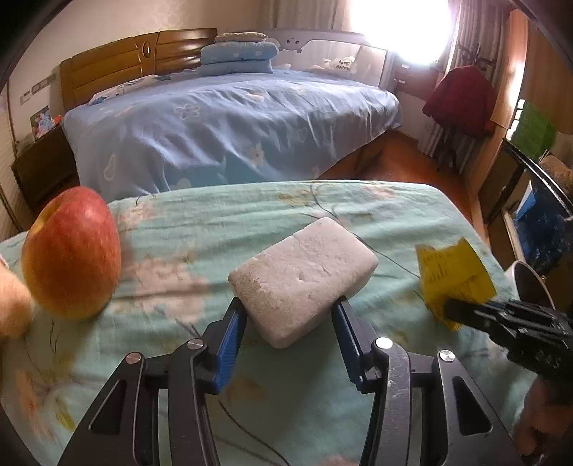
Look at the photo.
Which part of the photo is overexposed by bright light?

The window at the top right

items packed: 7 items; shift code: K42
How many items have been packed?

7 items

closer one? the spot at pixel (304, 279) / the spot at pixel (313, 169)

The spot at pixel (304, 279) is nearer the lens.

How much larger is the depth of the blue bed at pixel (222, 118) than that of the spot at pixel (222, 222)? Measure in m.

About 0.118 m further away.

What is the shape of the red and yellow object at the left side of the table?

It is rounded, like an apple.

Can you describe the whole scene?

A black gripper reaches toward a whitish pack above a worn, pale blue-green table, with a round reddish fruit-like object on the left and a yellow item on the right. Another black gripper is near the yellow item. Behind the table is a bedroom with a blue-covered bed, a wooden headboard and a bright window.

